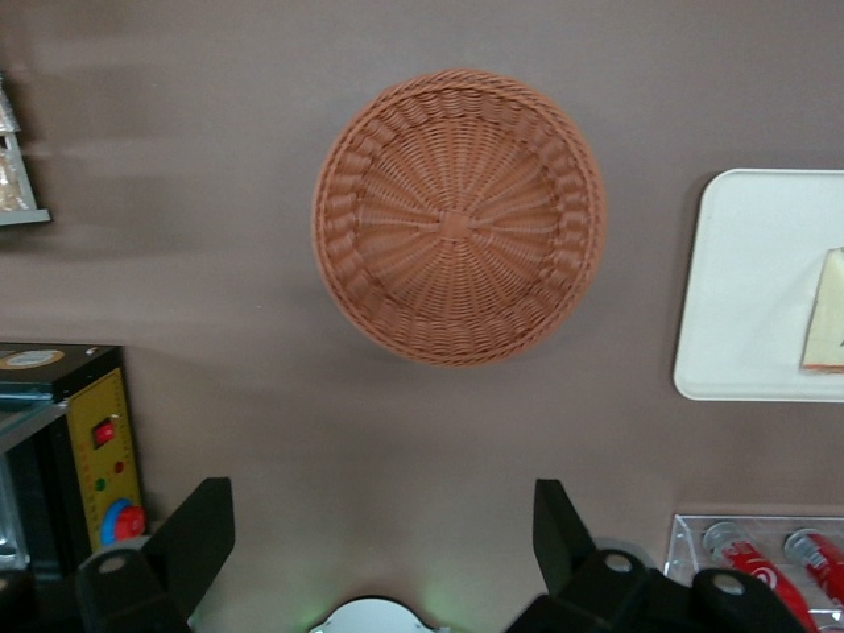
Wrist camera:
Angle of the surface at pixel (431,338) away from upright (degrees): 39
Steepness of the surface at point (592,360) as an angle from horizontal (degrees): 0
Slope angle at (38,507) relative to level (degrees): 4
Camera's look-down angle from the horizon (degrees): 74
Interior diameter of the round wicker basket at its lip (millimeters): 274
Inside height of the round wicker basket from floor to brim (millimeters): 49
